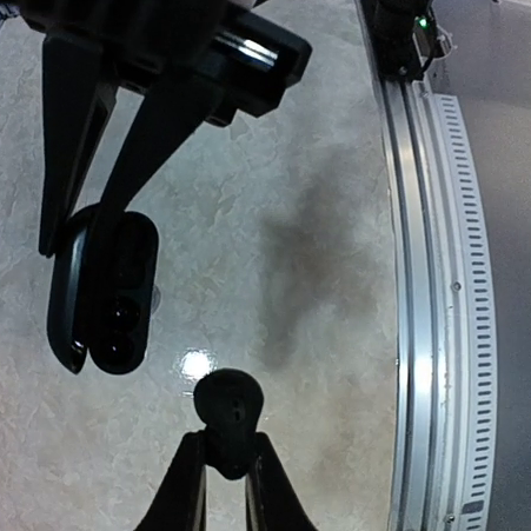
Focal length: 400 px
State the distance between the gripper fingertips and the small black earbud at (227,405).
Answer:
0.020 m
